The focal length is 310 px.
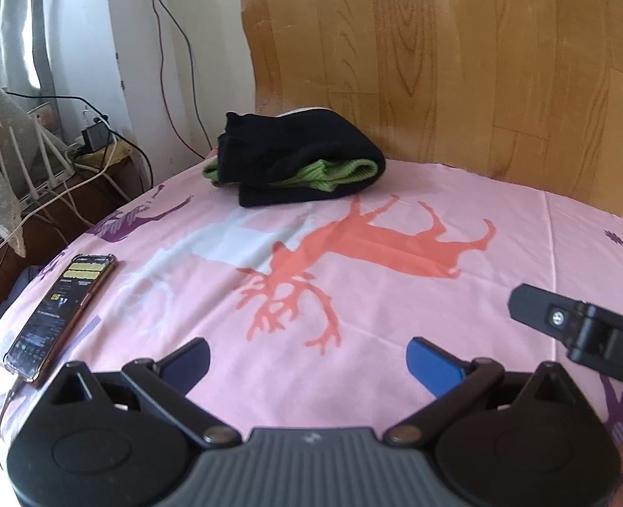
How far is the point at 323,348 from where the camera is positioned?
0.179 meters

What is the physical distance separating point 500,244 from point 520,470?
253mm

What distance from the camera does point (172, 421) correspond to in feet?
0.200

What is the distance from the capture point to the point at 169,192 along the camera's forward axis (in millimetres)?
383

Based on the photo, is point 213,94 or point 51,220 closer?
point 51,220

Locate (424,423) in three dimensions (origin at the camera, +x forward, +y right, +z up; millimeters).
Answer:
(61, 26, -38)

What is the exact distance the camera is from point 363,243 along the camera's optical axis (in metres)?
0.260

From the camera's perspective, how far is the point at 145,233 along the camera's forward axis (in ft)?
1.017

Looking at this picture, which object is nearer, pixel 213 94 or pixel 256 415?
pixel 256 415

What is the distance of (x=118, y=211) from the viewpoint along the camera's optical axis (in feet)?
1.185

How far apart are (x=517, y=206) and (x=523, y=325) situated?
0.196m

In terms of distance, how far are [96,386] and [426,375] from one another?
4.56 inches

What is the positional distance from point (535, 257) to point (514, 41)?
0.930 feet

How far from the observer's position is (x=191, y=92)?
1.862 feet

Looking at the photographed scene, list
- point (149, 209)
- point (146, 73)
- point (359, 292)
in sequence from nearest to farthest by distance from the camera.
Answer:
point (359, 292), point (149, 209), point (146, 73)

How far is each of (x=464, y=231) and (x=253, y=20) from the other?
466mm

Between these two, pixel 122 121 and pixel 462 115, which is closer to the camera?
pixel 462 115

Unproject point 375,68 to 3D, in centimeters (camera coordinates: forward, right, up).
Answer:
(39.0, 9.1, 26.6)

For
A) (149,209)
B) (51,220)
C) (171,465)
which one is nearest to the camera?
(171,465)

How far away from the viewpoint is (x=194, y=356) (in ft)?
0.371

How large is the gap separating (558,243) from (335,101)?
36.8 centimetres

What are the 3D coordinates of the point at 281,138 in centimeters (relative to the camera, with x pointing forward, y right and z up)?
(34.4, -3.5, 13.2)

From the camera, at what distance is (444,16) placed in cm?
29.8
